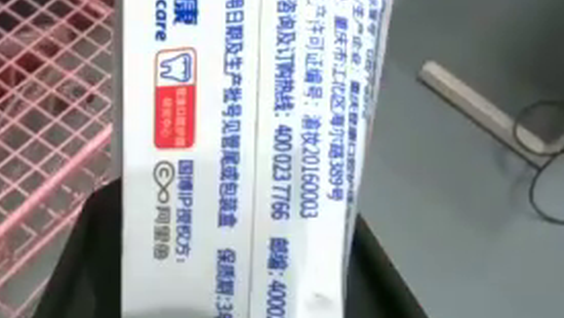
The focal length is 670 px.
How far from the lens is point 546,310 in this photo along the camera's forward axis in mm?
1372

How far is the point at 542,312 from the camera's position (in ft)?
4.481

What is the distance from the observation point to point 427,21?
5.526 feet

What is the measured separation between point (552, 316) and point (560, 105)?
0.497 m

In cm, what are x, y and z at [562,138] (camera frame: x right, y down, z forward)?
(57.5, -3.7, 157.6)

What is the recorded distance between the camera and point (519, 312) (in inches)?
53.10

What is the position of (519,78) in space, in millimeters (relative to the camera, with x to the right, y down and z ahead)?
(514, -172, 1669)

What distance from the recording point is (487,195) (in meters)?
1.468

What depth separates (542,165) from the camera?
1538 millimetres

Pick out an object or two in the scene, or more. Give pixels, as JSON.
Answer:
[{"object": "long white toothpaste box", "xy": [234, 165]}]

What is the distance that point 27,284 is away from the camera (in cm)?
105.3

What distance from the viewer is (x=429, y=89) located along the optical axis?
1.567 metres
